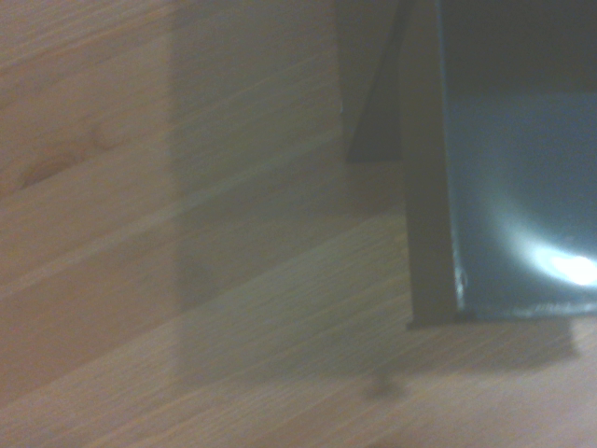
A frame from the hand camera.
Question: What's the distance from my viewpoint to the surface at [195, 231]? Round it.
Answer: 29 centimeters

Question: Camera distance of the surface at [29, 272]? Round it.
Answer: 28 centimeters

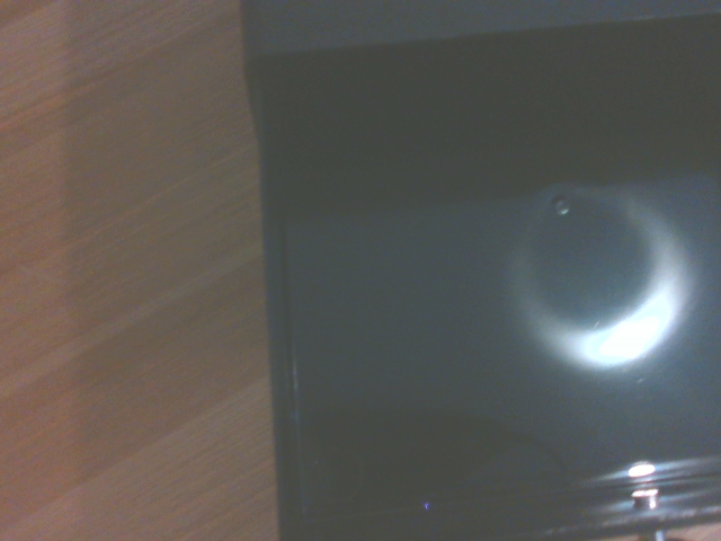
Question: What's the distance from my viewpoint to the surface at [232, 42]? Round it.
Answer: 32 centimeters

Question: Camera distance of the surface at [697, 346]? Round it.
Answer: 29 centimeters

